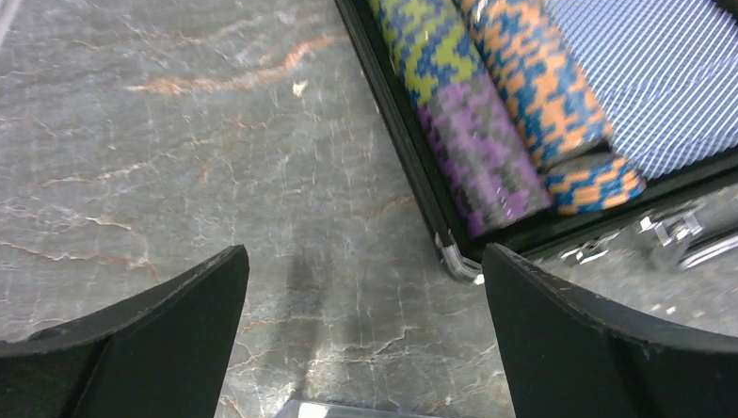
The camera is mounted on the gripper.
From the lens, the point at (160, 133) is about 23.1 centimeters away.
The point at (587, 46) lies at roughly 20.3 centimeters from the camera.
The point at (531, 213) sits 17.0 centimeters from the camera.
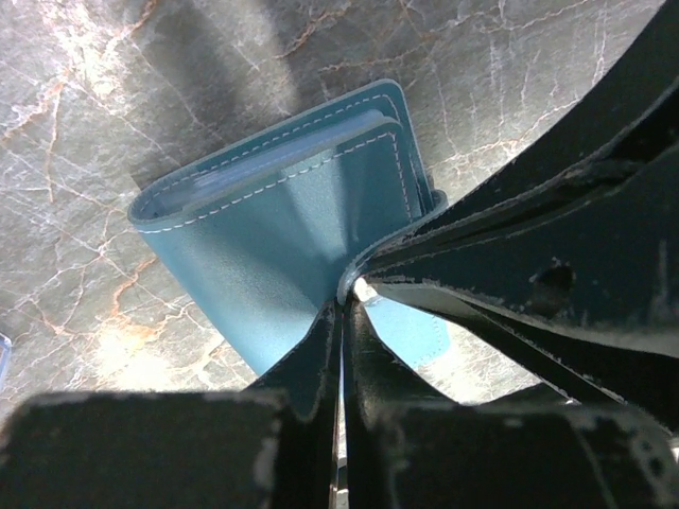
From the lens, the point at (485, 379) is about 23.2 centimeters away.
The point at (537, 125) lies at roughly 14.4 centimeters from the camera.
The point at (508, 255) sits 7.4 centimeters from the camera.
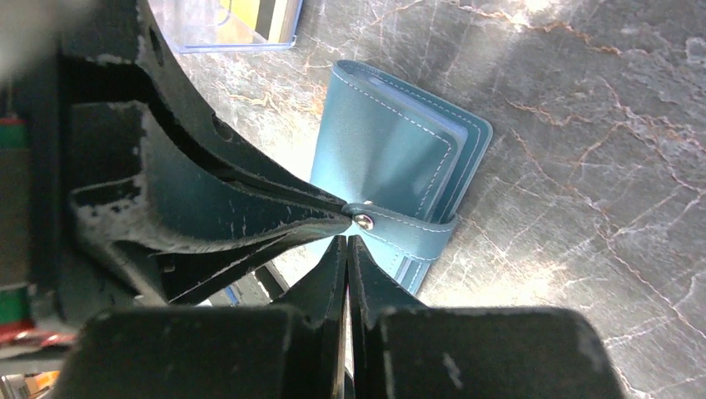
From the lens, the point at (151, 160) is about 5.5 centimeters away.
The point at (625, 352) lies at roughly 13.0 centimeters from the camera.
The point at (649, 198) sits 11.2 centimeters from the camera.
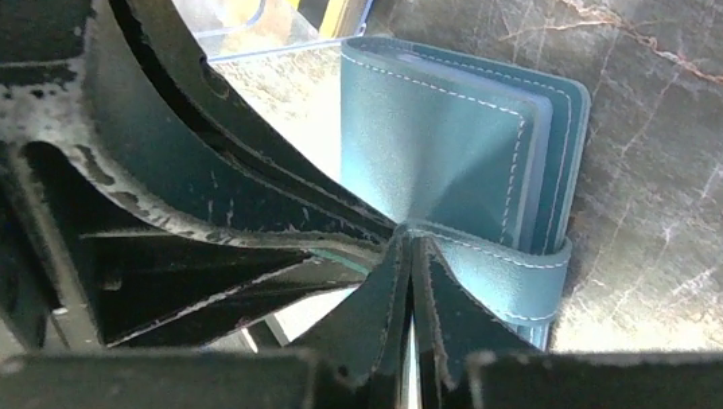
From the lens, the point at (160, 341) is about 13.9 centimeters away.
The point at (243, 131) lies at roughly 11.8 centimeters from the camera.
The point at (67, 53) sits 6.5 centimeters from the camera.
